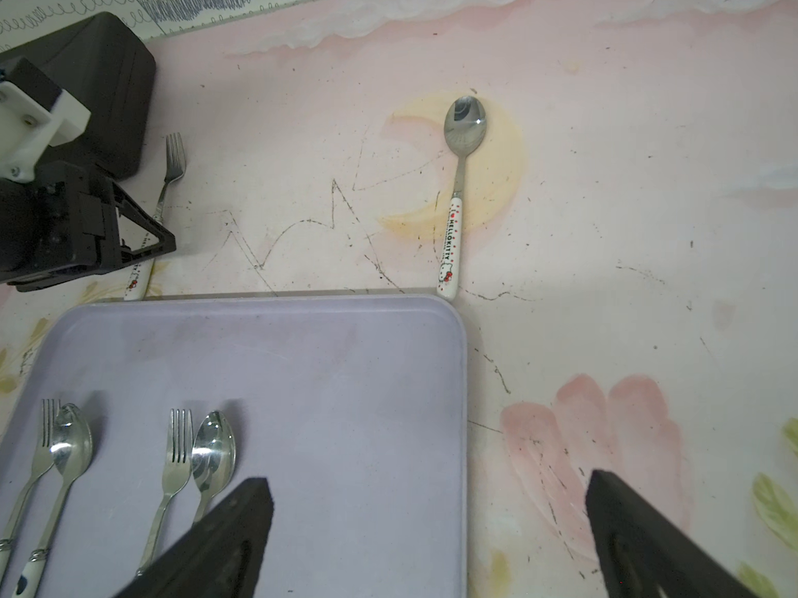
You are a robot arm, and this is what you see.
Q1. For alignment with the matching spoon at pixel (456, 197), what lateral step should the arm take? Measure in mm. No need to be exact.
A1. right by 23 millimeters

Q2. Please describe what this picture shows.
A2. The picture shows a robotic gripper near a fork on a worn, pastel-patterned surface, with a spoon lying nearby and a pale purple tray holding two pairs of forks and spoons.

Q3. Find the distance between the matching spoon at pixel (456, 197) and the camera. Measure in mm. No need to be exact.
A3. roughly 282 millimeters

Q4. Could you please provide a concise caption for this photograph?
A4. A robotic gripper works among cutlery on and around a tray.

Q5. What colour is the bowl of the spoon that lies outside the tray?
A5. The bowl of that spoon is silver.

